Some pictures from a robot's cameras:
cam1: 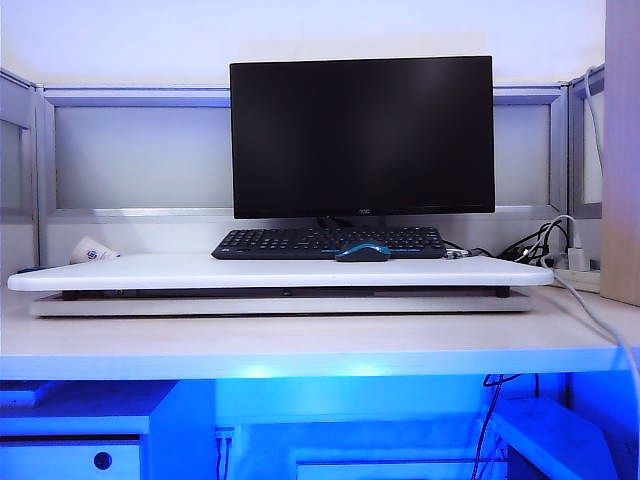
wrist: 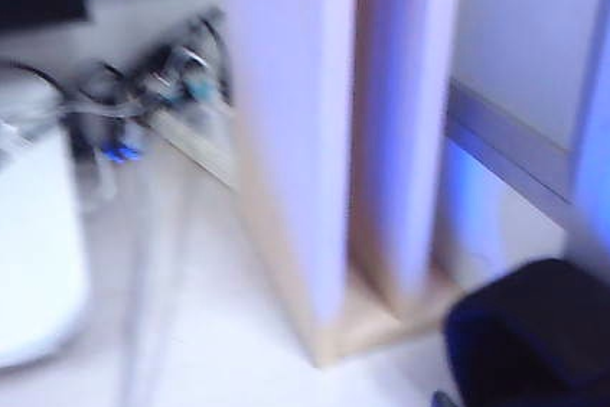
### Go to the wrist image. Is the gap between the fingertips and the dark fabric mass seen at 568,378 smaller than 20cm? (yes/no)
no

